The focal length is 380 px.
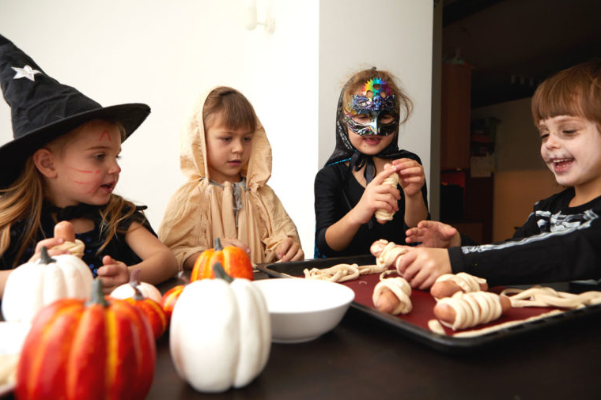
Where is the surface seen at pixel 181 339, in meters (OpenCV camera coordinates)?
(-0.13, 0.15, 0.41)

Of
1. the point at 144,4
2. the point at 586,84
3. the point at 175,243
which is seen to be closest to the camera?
the point at 586,84

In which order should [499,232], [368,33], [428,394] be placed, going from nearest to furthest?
[428,394]
[368,33]
[499,232]

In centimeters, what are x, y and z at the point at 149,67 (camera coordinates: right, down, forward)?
(-120, -105, 300)

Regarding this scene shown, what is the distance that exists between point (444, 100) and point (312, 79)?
186 cm

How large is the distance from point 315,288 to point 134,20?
9.97 feet

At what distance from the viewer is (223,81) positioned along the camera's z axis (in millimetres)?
3267

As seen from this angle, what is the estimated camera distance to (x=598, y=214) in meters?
1.04

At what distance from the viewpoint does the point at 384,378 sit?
46 centimetres

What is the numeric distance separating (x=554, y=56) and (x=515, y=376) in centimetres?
626

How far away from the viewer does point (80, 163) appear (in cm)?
114

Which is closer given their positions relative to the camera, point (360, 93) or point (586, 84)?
point (586, 84)

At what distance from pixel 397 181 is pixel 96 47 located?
2615 mm

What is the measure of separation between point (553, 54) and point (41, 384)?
21.4 feet

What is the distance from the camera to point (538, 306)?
2.31 feet

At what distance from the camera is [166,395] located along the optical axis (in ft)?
1.38

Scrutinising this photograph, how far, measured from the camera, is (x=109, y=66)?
286 cm

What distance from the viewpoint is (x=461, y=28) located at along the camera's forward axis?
4.27 meters

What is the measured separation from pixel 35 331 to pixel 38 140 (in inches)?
36.7

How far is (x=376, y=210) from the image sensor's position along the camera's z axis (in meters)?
1.32

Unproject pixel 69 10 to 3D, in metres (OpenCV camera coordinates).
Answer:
(-1.66, -1.36, 2.73)

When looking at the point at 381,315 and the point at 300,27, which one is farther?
the point at 300,27

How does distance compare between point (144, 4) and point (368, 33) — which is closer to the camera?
point (368, 33)
